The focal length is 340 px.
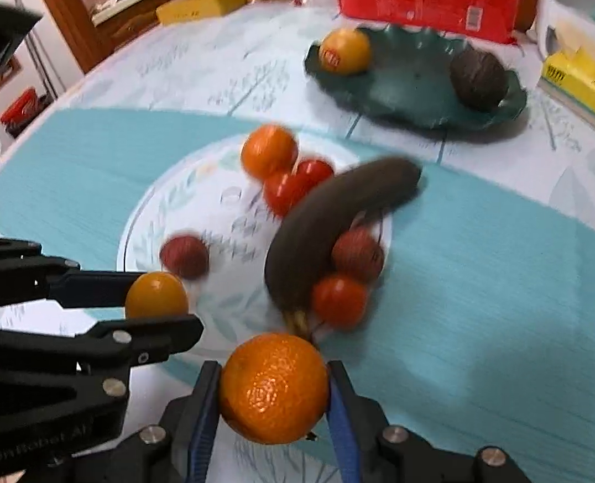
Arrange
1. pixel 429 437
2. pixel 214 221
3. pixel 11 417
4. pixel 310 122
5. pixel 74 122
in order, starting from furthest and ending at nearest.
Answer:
pixel 74 122
pixel 310 122
pixel 214 221
pixel 429 437
pixel 11 417

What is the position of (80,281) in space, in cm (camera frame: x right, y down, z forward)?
(-9.5, 1.5, 12.6)

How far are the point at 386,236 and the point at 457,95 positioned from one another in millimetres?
185

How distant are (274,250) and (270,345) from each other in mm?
87

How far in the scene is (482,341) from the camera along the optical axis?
16.9cm

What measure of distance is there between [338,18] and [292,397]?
1.885 ft

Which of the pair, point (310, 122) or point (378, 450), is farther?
point (310, 122)

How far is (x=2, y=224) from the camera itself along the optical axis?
0.30 meters

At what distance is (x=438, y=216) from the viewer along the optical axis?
22.1cm

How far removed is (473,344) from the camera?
6.64 inches

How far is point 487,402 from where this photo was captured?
0.486 feet

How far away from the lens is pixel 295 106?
0.32m

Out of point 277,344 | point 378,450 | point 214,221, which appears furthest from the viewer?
point 214,221

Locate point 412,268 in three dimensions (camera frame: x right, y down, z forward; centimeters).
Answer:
(7.2, 1.6, 20.1)

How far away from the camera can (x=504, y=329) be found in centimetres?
17.1

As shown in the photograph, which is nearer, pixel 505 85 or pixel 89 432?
pixel 89 432

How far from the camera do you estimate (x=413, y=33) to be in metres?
0.37

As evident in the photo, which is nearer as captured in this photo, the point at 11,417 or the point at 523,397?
the point at 11,417

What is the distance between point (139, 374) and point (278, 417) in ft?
0.43

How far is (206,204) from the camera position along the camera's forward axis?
0.25 m

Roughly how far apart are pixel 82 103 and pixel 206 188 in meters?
0.38

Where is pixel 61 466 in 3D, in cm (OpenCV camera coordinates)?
(-5.4, 5.1, 5.0)

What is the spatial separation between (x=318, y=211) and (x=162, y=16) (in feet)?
2.37
